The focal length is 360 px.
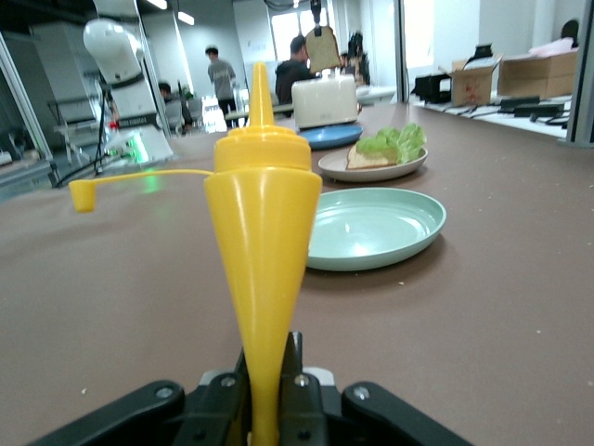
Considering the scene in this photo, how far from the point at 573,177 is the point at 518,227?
0.191m

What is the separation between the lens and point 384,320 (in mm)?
273

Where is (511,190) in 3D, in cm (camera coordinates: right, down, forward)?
(28.5, -4.5, 47.7)

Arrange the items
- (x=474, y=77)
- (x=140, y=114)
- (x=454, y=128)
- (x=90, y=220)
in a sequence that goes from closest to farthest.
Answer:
(x=90, y=220)
(x=454, y=128)
(x=140, y=114)
(x=474, y=77)

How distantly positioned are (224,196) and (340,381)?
0.156 m

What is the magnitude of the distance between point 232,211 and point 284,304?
0.123 feet

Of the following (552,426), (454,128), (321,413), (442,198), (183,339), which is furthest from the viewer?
(454,128)

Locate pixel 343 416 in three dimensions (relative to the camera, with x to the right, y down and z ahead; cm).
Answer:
(1.3, 5.8, 10.7)

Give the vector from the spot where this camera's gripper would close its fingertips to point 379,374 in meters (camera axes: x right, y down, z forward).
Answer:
(0.061, 0.035, 0.062)

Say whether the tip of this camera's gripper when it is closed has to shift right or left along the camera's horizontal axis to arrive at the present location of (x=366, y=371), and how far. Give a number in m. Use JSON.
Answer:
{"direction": "right", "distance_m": 0.054}

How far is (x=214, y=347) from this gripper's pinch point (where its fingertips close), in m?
0.126

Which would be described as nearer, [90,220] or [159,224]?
[159,224]

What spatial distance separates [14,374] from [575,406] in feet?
1.239

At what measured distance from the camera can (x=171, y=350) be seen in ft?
0.908

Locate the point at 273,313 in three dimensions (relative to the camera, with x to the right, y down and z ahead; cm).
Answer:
(-0.9, 3.1, 12.5)

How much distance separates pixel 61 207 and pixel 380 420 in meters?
0.843

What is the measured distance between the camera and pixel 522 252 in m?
0.333

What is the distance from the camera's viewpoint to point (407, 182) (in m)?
0.579

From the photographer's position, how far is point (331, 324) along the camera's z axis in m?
0.278

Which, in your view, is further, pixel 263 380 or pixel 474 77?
pixel 474 77

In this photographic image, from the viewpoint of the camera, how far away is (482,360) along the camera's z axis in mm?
223

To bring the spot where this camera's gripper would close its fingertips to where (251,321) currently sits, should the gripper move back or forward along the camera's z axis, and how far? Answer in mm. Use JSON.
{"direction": "back", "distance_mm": 39}

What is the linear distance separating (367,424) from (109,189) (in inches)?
35.65

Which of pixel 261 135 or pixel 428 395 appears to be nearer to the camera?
pixel 261 135

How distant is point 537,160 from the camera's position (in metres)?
0.585

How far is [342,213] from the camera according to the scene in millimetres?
469

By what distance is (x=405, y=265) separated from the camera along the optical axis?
1.122ft
